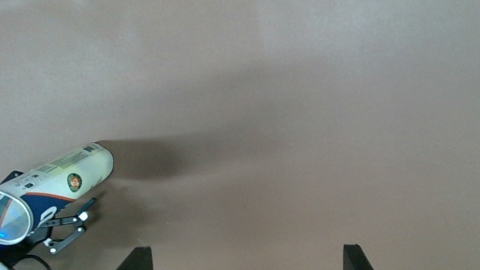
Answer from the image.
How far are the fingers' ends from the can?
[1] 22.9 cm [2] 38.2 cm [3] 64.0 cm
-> [2] 38.2 cm
